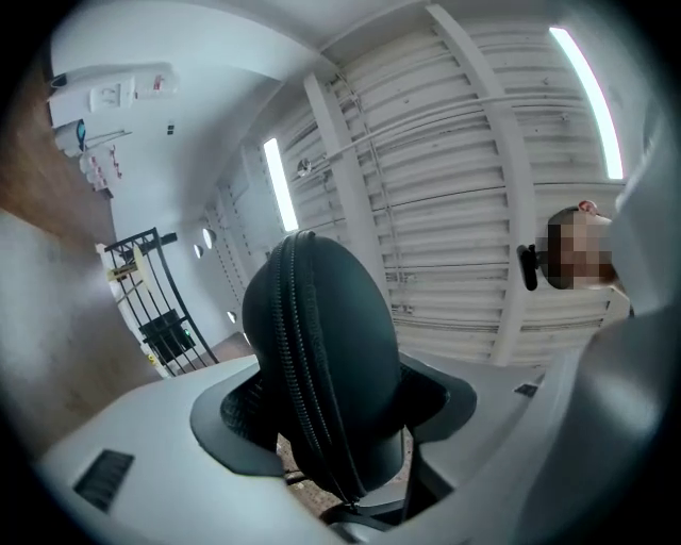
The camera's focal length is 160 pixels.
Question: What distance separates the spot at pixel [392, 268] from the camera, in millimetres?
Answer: About 2039 mm

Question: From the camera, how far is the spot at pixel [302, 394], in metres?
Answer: About 0.076 m

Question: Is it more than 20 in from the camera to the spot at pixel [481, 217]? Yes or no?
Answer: Yes

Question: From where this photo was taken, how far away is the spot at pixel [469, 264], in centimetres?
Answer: About 145.0 cm

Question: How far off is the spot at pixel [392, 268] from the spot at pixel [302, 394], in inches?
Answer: About 82.7 in

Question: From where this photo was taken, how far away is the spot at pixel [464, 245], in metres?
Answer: About 1.422 m

